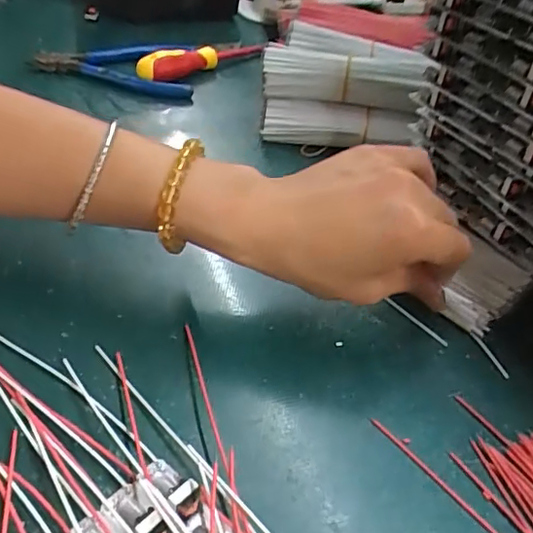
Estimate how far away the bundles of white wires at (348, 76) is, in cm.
41.0
